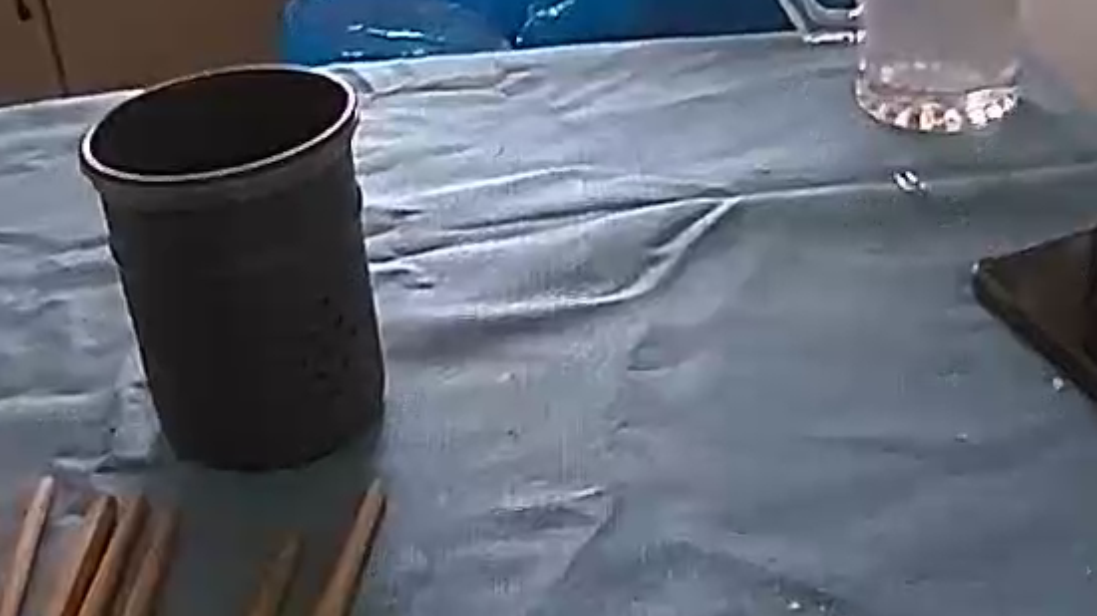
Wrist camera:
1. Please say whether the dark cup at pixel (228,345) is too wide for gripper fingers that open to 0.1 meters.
no
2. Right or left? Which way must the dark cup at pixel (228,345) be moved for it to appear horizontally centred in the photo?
right
